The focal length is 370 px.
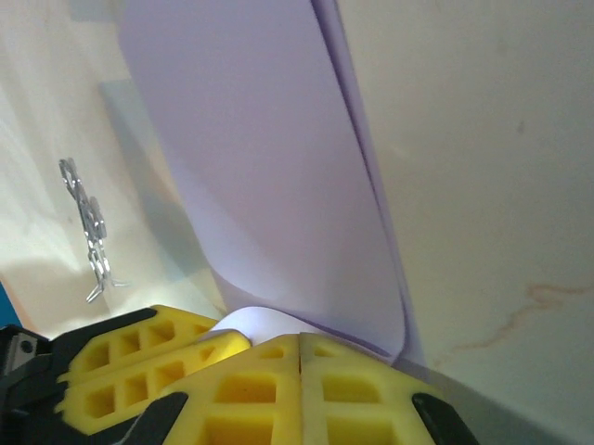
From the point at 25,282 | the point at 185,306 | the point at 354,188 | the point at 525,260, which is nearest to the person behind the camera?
the point at 525,260

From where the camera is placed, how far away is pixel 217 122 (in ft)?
0.35

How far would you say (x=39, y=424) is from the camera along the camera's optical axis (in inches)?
4.89

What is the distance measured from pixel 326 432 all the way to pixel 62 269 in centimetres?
72.6

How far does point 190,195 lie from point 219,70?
5.7 centimetres

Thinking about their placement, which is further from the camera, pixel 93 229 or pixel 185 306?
pixel 93 229

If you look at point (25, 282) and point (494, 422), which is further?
point (25, 282)

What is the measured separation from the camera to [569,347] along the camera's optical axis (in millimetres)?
51

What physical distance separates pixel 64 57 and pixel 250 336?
231 mm

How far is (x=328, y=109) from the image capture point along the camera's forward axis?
71mm

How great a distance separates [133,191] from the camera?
0.21m

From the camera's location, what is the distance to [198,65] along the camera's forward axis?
10.2cm

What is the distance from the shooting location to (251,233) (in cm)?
11.3

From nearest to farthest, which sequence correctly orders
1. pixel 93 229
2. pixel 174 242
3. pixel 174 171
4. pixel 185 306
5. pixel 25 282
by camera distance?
pixel 174 171
pixel 174 242
pixel 185 306
pixel 93 229
pixel 25 282

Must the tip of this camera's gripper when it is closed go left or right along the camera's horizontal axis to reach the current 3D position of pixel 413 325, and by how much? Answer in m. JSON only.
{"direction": "right", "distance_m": 0.022}

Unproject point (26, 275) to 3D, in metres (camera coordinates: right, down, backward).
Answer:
(-0.457, 0.091, -0.613)

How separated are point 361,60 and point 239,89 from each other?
4.0 centimetres

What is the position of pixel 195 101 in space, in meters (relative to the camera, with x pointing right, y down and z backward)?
(-0.030, -0.037, -0.111)

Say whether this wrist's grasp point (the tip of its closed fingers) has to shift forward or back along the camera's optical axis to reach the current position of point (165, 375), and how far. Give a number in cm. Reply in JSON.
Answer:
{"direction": "forward", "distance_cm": 3.9}

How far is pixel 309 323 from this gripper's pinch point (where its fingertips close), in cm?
1.3

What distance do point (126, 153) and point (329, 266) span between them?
0.16m

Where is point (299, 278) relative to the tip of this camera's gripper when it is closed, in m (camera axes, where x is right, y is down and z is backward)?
(0.000, -0.018, -0.007)

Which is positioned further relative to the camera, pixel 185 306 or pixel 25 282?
pixel 25 282

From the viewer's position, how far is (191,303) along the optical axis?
200 millimetres

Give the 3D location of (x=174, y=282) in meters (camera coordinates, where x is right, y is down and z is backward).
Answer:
(-0.070, 0.035, -0.211)

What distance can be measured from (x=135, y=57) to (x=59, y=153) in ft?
1.26

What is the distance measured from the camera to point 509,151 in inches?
1.90
